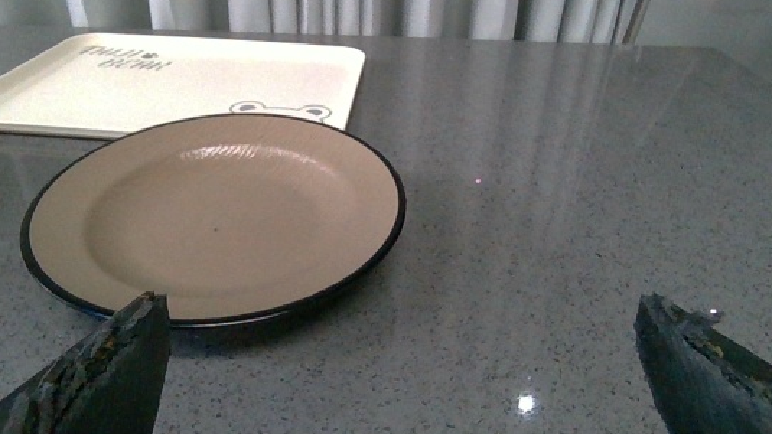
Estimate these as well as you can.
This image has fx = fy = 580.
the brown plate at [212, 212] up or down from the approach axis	down
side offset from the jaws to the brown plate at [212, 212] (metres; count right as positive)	-0.10
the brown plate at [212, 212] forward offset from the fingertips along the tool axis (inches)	10
